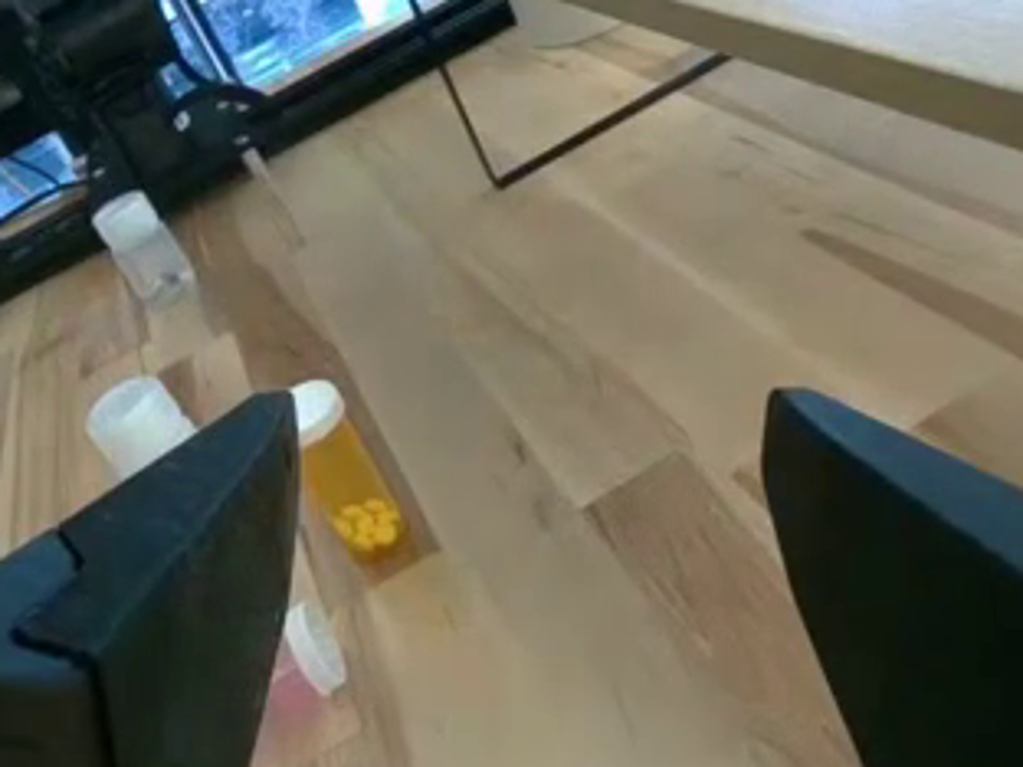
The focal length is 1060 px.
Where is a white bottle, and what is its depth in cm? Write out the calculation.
Pixel: (152, 263)
Edge pixels: (114, 201), (173, 296)
Size in pixels = sqrt((173 - 114)^2 + (296 - 201)^2) = 112 px
Physical size: about 6.5 cm
Distance from the camera = focal length * physical size / size in pixels = 1060 * 6.5 / 112 = 61.5 cm
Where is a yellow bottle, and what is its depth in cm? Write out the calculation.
Pixel: (342, 476)
Edge pixels: (295, 387), (383, 556)
Size in pixels = sqrt((383 - 295)^2 + (556 - 387)^2) = 191 px
Physical size: about 6.5 cm
Distance from the camera = focal length * physical size / size in pixels = 1060 * 6.5 / 191 = 36.1 cm
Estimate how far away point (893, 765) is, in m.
0.082
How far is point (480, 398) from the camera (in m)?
0.413
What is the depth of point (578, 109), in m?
0.601
